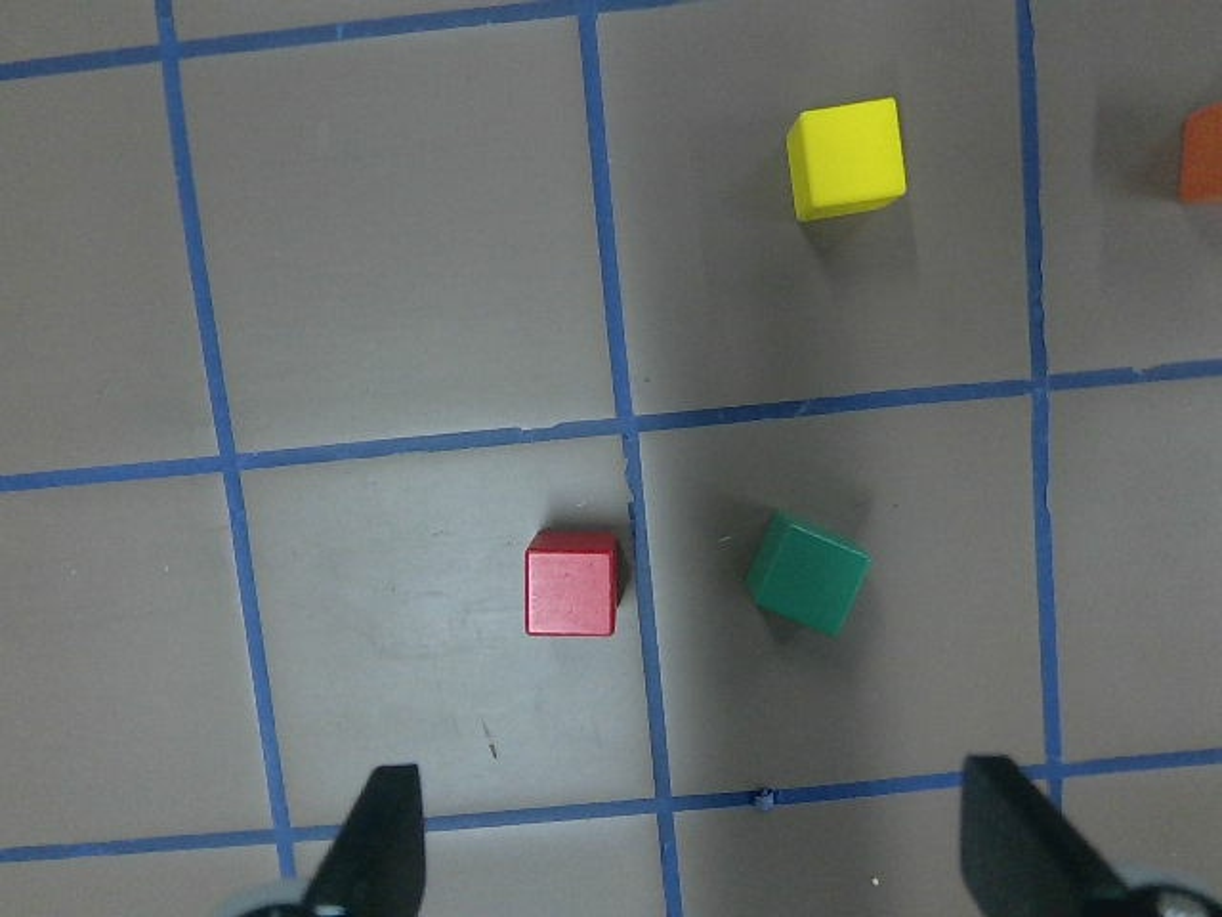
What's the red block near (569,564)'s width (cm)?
5.0 centimetres.
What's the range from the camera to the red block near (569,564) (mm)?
480 millimetres.
